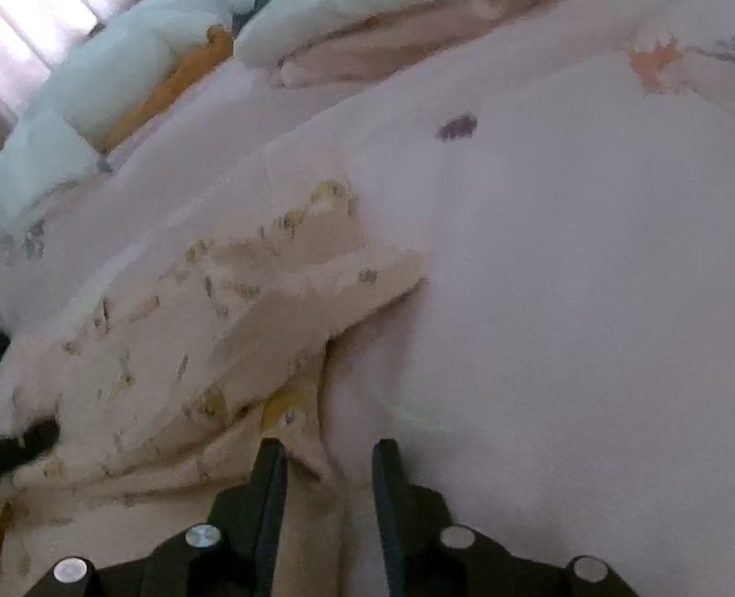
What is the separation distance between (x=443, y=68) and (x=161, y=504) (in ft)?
0.885

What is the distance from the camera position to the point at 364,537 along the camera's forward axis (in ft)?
0.322

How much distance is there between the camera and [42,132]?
48.1 cm

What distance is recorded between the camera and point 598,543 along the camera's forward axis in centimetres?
7.1

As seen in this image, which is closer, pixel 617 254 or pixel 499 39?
pixel 617 254

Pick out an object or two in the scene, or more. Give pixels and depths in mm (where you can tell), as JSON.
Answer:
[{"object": "garment", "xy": [215, 332]}, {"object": "bed", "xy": [619, 318], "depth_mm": 102}]

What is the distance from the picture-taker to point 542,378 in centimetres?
10.4

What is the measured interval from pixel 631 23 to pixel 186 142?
400 millimetres

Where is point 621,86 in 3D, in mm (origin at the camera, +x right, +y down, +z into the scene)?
(121, -102, 167)

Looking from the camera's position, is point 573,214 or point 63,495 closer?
point 573,214

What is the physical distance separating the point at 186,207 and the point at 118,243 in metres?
0.153

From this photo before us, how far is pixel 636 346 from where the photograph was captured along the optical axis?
95 mm

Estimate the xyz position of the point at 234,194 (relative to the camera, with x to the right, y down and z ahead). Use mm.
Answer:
(-91, -74, 293)

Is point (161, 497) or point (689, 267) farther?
point (161, 497)

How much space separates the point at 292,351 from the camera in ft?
0.460

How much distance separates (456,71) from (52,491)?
1.046 ft

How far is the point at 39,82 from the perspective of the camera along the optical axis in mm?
1034

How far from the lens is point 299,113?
0.332 meters
